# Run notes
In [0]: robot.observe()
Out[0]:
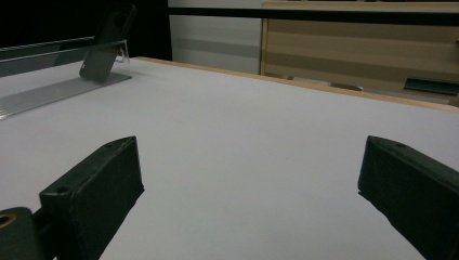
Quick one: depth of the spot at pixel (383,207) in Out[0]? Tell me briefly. Maybe 3.4 inches.
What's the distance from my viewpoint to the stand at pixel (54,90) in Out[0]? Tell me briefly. 14.4 inches from the camera.
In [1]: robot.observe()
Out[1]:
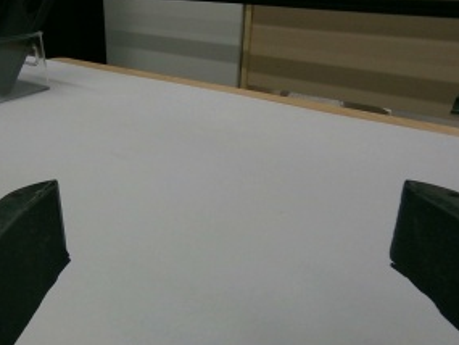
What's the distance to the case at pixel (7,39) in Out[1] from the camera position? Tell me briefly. Somewhere near 15.0 inches.
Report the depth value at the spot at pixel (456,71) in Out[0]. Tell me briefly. Around 41.9 inches.
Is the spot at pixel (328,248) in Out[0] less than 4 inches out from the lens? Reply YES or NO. NO.
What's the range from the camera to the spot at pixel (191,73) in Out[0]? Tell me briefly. Roughly 20.0 inches from the viewpoint.
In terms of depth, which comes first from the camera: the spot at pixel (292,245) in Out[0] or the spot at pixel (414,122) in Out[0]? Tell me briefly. The spot at pixel (292,245) in Out[0], I think.
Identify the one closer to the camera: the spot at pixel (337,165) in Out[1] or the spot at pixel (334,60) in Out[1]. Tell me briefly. The spot at pixel (337,165) in Out[1], by the look of it.
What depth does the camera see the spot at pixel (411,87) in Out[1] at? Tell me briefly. Close to 51.5 inches.
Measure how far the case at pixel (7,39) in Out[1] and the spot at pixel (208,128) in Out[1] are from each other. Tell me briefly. The distance is about 10.2 inches.
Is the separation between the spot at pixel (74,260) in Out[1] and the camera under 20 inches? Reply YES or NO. YES.
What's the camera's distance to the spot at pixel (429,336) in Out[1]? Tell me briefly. Looks like 6.6 inches.
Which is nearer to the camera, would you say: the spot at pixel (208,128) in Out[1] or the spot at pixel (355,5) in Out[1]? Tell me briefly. The spot at pixel (208,128) in Out[1].
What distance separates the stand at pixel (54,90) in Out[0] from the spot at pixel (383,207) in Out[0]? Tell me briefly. Roughly 17.4 inches in a straight line.
